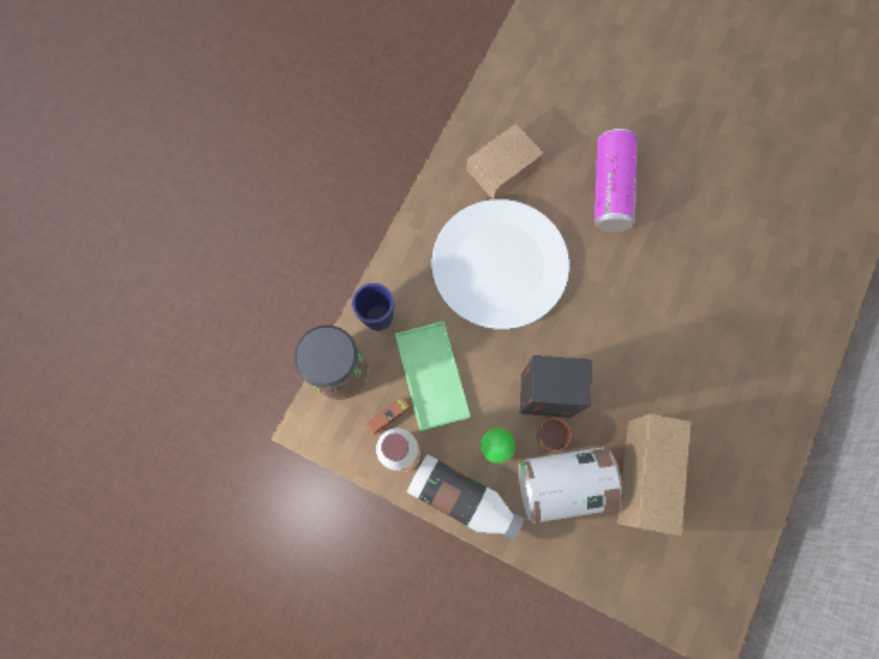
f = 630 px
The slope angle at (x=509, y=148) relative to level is 0°.
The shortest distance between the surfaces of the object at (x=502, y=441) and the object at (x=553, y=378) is 0.030 metres.
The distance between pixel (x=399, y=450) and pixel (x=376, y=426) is 0.118 metres.
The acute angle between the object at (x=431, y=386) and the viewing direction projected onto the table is 13°.
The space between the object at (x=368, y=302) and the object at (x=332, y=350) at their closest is 0.026 metres.
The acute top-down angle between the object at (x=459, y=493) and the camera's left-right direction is 29°.
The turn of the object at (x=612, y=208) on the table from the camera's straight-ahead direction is 8°.
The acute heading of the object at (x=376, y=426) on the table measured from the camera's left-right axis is 37°.
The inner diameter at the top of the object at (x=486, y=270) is 0.182 metres.
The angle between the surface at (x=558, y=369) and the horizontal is 0°.
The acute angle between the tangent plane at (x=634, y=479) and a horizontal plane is 89°.
